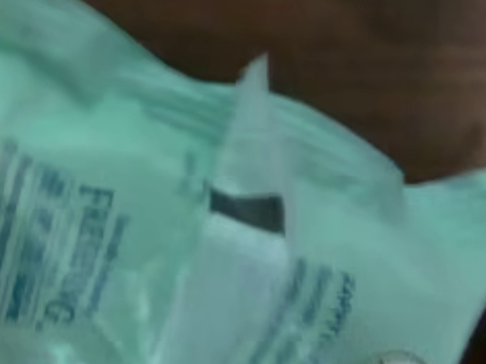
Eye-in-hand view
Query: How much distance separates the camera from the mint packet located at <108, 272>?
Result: roughly 3.5 inches
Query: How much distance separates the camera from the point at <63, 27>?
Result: roughly 3.7 inches
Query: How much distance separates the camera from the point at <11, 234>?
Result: roughly 3.5 inches
